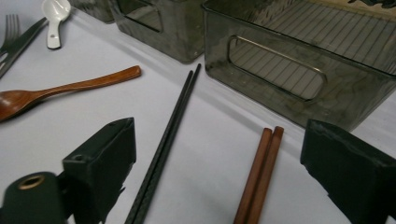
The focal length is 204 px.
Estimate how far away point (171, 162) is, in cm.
16.8
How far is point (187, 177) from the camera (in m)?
0.159
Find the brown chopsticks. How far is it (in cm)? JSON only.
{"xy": [259, 177], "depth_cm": 15.4}
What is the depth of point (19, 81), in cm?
25.0
